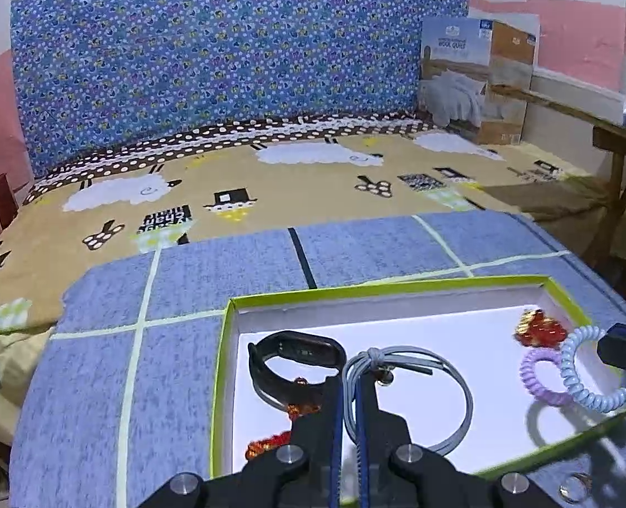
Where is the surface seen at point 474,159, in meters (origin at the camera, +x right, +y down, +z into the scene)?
(0.495, -0.313, 0.964)

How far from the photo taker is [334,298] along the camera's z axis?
25.1cm

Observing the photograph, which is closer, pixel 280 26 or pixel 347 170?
pixel 347 170

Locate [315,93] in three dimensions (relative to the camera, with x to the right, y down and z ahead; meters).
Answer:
(-0.002, -0.656, 1.288)

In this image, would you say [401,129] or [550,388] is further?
[401,129]

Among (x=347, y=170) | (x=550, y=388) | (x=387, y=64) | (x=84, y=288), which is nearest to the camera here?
(x=550, y=388)

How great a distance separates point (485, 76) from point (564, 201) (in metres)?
0.62

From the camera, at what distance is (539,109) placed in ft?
3.66

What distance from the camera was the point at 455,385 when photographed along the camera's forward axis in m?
0.20

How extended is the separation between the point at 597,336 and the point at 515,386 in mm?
78

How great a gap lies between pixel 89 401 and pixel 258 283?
0.589 feet

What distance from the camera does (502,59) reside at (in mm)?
973

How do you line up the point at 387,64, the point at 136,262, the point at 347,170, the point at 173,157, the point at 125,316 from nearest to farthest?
1. the point at 125,316
2. the point at 136,262
3. the point at 347,170
4. the point at 173,157
5. the point at 387,64

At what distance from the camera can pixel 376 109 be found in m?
1.40

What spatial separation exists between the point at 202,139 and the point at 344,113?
23.37 inches

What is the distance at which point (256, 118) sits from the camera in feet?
4.16

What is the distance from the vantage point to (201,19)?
3.248ft

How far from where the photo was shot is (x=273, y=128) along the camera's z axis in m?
1.21

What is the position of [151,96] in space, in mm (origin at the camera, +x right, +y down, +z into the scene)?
(-608, -600, 1079)

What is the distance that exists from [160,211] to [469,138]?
1108mm

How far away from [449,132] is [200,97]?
3.182ft

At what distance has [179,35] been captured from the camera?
3.263ft

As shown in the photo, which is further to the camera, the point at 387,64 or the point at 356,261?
the point at 387,64
